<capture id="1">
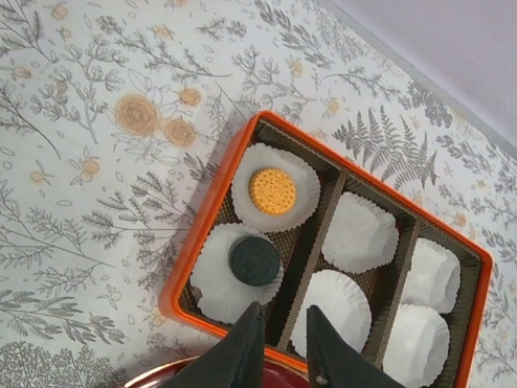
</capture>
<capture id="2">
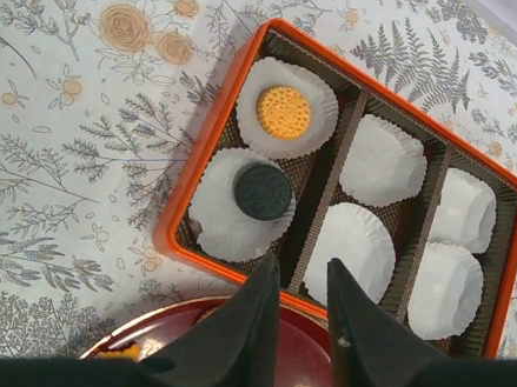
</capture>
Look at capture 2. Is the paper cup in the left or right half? Right.
